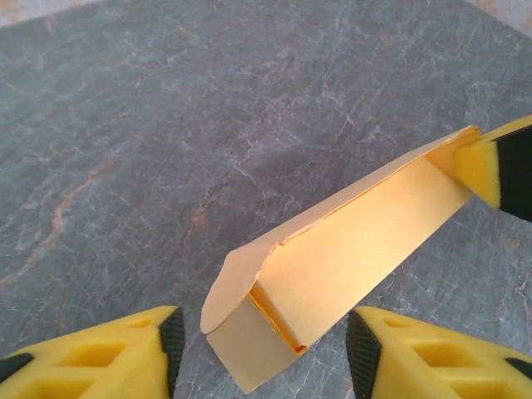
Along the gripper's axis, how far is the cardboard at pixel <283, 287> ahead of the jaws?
approx. 23 millimetres
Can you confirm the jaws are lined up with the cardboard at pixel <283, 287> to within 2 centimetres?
yes
